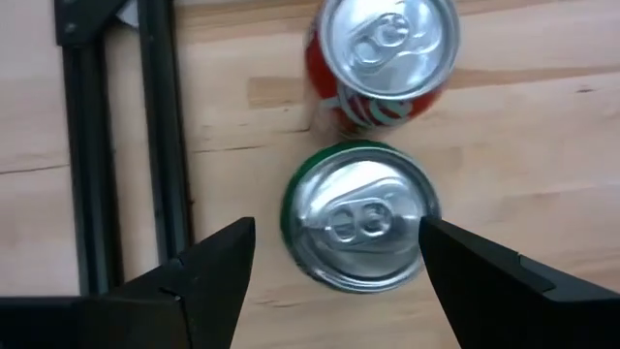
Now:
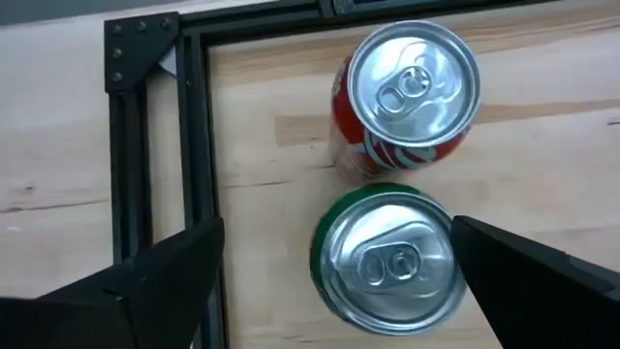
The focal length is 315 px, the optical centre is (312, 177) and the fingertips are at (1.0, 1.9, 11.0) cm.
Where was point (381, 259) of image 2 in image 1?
[353, 216]
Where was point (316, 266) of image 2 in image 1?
[286, 225]
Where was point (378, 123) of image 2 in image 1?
[352, 74]
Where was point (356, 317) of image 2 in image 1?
[325, 275]
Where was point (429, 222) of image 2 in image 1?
[403, 178]
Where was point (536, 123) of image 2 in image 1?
[512, 89]
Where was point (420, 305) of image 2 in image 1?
[390, 262]
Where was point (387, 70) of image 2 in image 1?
[362, 17]
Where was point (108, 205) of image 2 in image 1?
[67, 171]
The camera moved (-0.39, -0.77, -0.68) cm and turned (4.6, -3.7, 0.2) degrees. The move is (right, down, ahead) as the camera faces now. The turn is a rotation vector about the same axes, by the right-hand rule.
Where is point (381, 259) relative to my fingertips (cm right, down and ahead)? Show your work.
Same point in image 1: (353, 216)
Lens distortion: small
Corrected for the turn = (353, 216) rotated by (-4.6, 3.7, -0.2) degrees = (375, 242)
Shift in y = 242 - 259 = -17 px
Pixels from centre = 242 - 177 = 65 px
Depth = (focal length · move down - pixels from centre · move ahead) / shift = (315 · (-0.77) - 65 · (-0.68)) / (-17) = (-242.55 - (-44.2)) / (-17) = -198.35 / (-17) = 11.7 cm
Right of the camera = (x - centre x) · depth / focal length = (381 - 312) · 11.7 / 315 = 2.6 cm
Down from the camera = (y - centre y) · depth / focal length = (259 - 177) · 11.7 / 315 = 3.0 cm
From the fingertips = (right, down, depth) - fingertips = (2.6, 3.0, 11.7) - (1.0, 1.9, 11.0) = (1.6, 1.1, 0.7) cm
Between the fingers? maybe
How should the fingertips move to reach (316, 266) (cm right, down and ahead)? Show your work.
Same point in image 1: (286, 225)
Lens distortion: small
Corrected for the turn = (286, 225) rotated by (-4.6, 3.7, -0.2) degrees = (306, 251)
Shift in y = 251 - 266 = -15 px
Pixels from centre = 251 - 177 = 74 px
Depth = (focal length · move down - pixels from centre · move ahead) / shift = (315 · (-0.77) - 74 · (-0.68)) / (-15) = (-242.55 - (-50.32)) / (-15) = -192.23 / (-15) = 12.8 cm
Right of the camera = (x - centre x) · depth / focal length = (316 - 312) · 12.8 / 315 = 0.2 cm
Down from the camera = (y - centre y) · depth / focal length = (266 - 177) · 12.8 / 315 = 3.6 cm
From the fingertips = (right, down, depth) - fingertips = (0.2, 3.6, 12.8) - (1.0, 1.9, 11.0) = (-0.8, 1.7, 1.8) cm
Between the fingers? no
